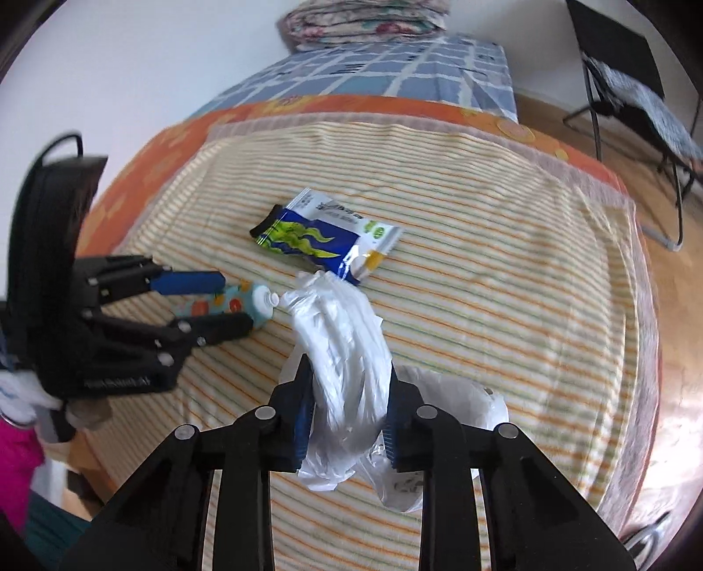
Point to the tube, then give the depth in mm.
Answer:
(246, 302), 180 mm

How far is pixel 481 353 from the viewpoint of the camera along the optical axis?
15.0 centimetres

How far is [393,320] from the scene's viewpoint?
17.0 centimetres

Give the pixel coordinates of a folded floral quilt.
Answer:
[364, 17]

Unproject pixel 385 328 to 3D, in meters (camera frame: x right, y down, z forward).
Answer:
(0.024, 0.023, 0.168)

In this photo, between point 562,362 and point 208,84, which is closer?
point 562,362

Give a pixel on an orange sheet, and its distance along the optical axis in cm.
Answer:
[307,105], 38.5 cm

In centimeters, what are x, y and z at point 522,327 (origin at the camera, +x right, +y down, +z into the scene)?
(11.6, 2.4, 15.0)

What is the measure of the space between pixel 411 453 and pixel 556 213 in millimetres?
242

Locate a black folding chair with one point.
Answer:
(615,45)

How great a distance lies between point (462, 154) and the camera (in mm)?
233

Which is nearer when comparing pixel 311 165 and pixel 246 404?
pixel 246 404

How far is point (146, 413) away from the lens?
166 millimetres

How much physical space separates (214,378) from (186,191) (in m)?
0.26

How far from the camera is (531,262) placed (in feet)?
0.55

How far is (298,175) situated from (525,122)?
46.03 inches

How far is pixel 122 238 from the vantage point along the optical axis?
0.32 meters

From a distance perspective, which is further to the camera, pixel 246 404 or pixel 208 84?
pixel 208 84

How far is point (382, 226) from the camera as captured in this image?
7.45 inches

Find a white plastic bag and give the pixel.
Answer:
(346, 351)

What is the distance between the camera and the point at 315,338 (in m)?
0.10

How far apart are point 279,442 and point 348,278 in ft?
0.41
